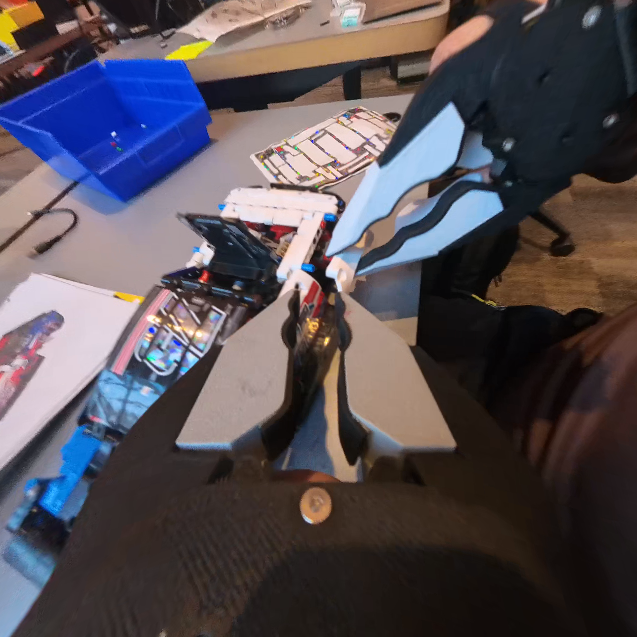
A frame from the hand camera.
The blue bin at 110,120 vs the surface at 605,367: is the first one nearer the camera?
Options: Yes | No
No
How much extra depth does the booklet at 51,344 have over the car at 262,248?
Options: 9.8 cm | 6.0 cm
9.8 cm
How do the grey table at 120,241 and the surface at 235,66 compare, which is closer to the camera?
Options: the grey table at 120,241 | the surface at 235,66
the grey table at 120,241
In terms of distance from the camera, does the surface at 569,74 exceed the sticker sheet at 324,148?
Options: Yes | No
No
